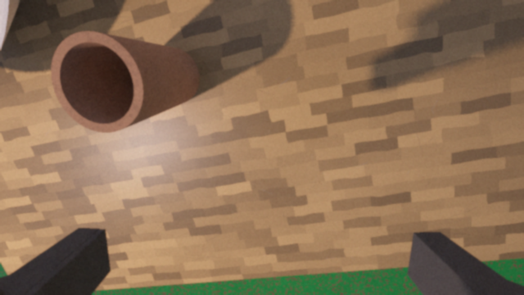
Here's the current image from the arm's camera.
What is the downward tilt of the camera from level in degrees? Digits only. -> 71
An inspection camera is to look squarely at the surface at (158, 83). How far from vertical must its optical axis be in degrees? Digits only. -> 88
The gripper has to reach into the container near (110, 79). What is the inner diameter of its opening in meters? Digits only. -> 0.034
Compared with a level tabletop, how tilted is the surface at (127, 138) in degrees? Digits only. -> 0
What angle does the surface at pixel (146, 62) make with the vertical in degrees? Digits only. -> 1
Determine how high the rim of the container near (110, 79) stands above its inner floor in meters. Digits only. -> 0.068
